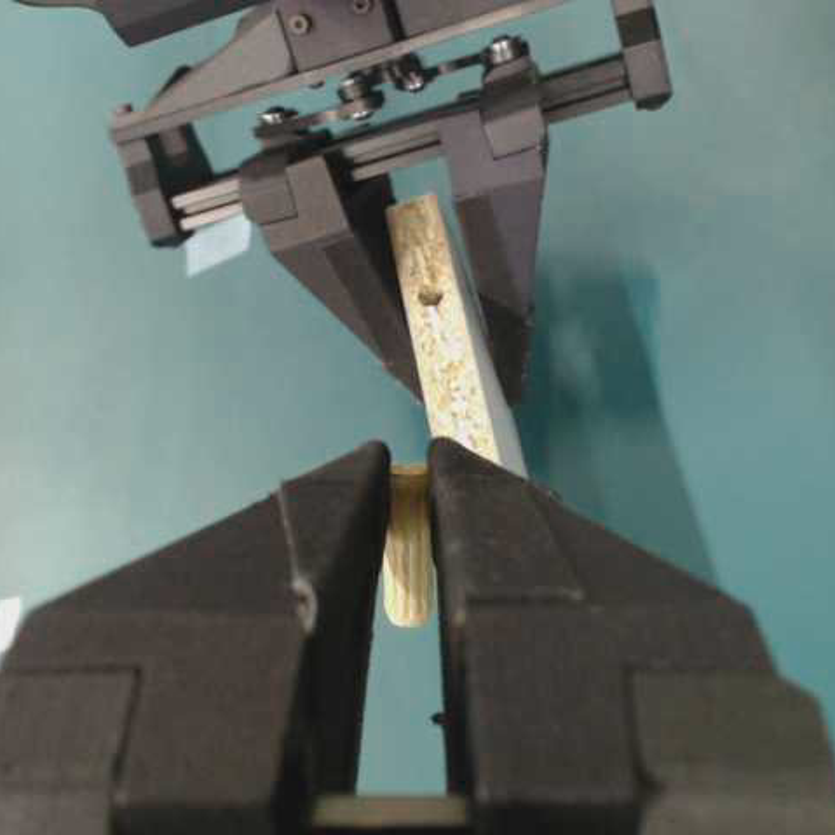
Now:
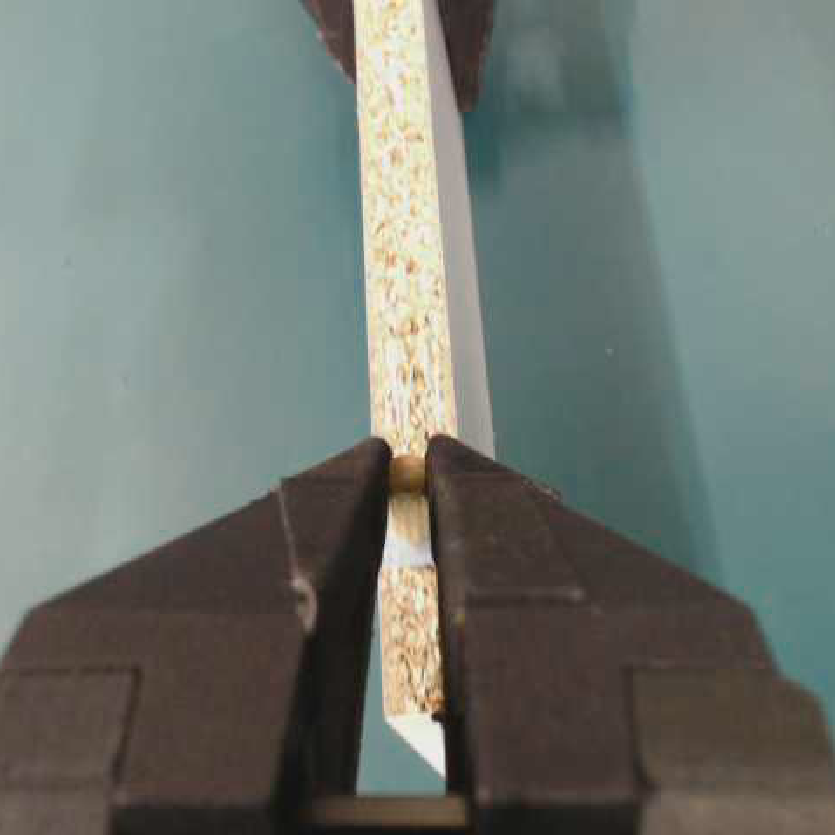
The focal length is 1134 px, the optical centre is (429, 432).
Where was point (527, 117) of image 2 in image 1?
[571, 411]
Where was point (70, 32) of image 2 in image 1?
[163, 338]
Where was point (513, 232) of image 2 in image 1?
hidden
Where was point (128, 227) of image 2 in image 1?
hidden
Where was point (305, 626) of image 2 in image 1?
on the gripper
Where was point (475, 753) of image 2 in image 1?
on the gripper
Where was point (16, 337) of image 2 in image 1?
hidden
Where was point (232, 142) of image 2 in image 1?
[317, 445]
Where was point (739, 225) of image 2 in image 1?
[765, 513]
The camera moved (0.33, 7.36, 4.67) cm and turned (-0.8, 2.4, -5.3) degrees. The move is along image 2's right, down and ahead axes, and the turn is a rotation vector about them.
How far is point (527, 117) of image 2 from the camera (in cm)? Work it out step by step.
Same point in image 1: (571, 411)
Lens distortion: small
Corrected for the turn = (571, 411) rotated by (0.8, -2.4, 5.3) degrees = (525, 406)
Parallax in y = 406 - 117 = 289 px
Pixels from centre = 406 - 432 = -26 px
Depth = (focal length * move down - pixels from centre * move ahead) / parallax = (1134 * 7.36 - (-26) * 4.67) / 289 = (8346.24 - (-121.42)) / 289 = 8467.66 / 289 = 29.3 cm
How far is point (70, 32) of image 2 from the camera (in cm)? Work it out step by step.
Same point in image 1: (163, 338)
Lens distortion: small
Corrected for the turn = (163, 338) rotated by (0.8, -2.4, 5.3) degrees = (123, 294)
Parallax in y = 294 - 32 = 262 px
Pixels from centre = 294 - 432 = -138 px
Depth = (focal length * move down - pixels from centre * move ahead) / parallax = (1134 * 7.36 - (-138) * 4.67) / 262 = (8346.24 - (-644.46)) / 262 = 8990.7 / 262 = 34.3 cm
